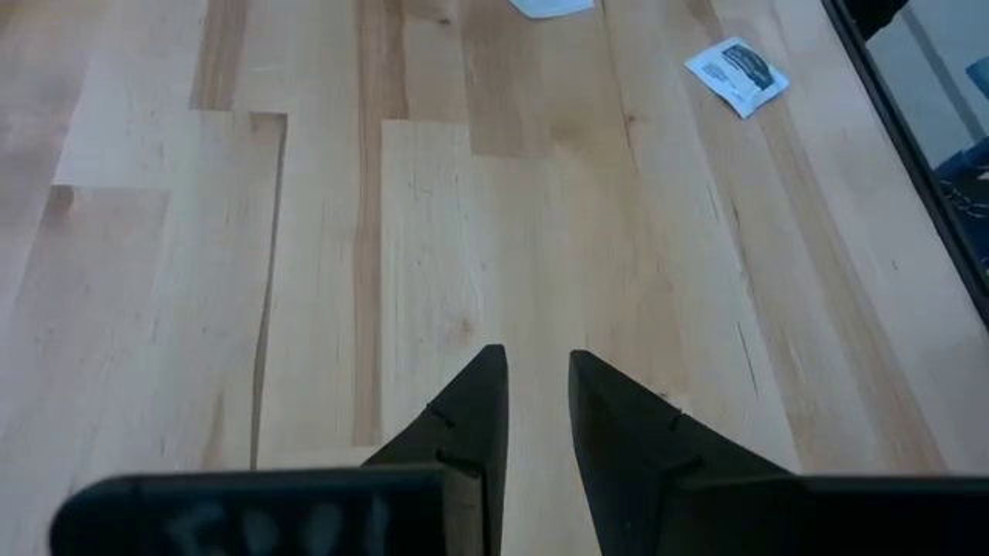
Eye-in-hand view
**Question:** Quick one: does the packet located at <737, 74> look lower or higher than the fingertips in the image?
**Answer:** higher

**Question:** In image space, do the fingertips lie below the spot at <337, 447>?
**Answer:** no

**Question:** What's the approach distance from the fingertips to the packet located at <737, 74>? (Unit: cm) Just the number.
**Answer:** 23.8

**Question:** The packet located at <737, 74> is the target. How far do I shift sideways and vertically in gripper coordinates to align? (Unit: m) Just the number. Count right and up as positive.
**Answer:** 0.138, 0.071

